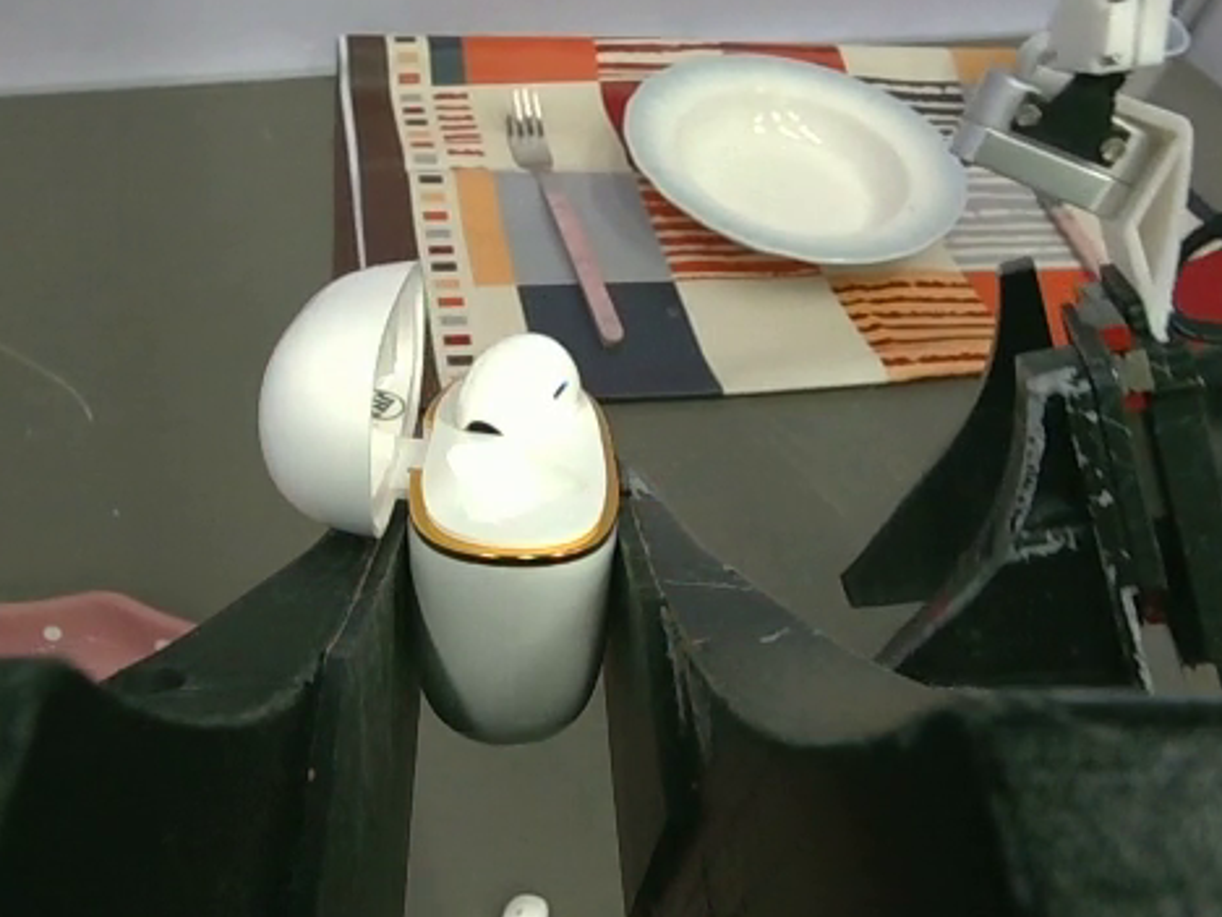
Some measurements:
Measured from the camera, the lid at (345, 369) is 10.3 centimeters away.
The real-world width of the white earbud at (520, 393) is close to 1.5 centimeters.
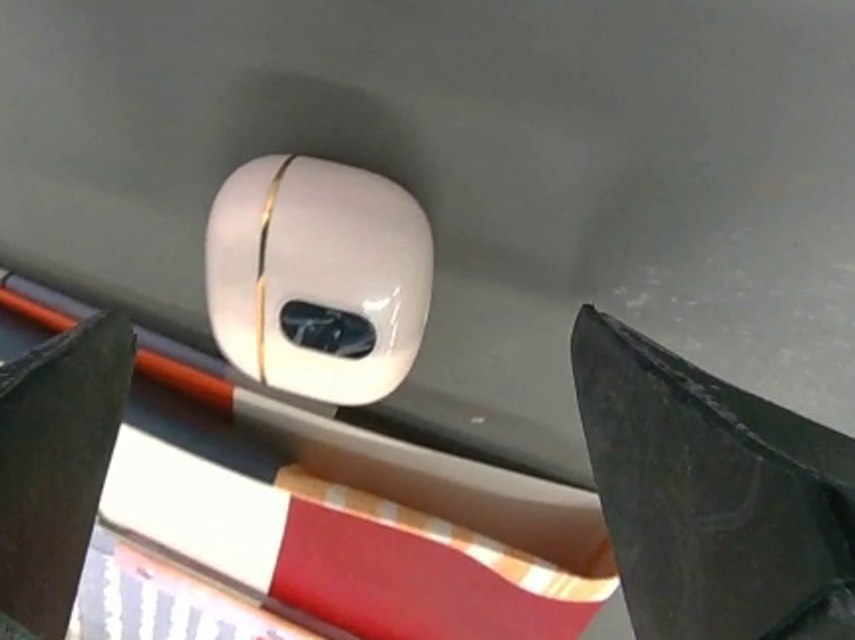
Measured from the camera, the white charging case at (317, 245) is 14.1 centimeters away.
The real-world width of the white charging case at (317, 245) is close to 4.4 centimeters.
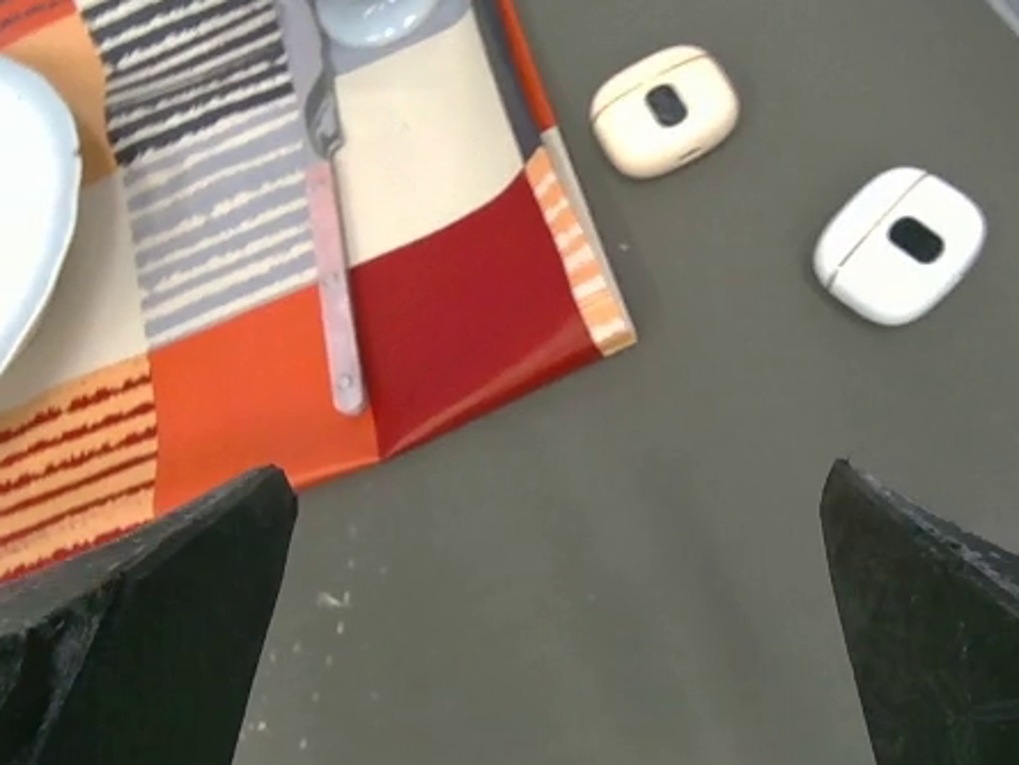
Measured from the camera, the white charging case at (666, 106) is 33.6 centimeters away.
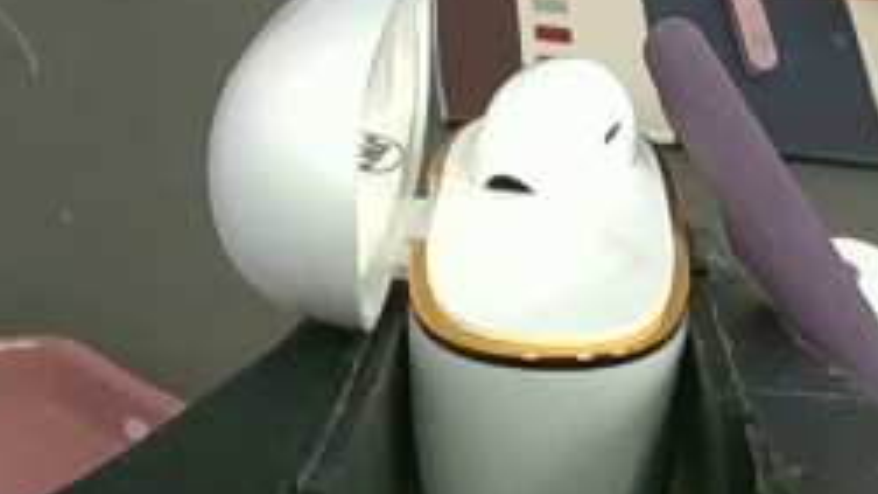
Measured from the camera, the white earbud at (557, 131) is 12.1 centimeters away.
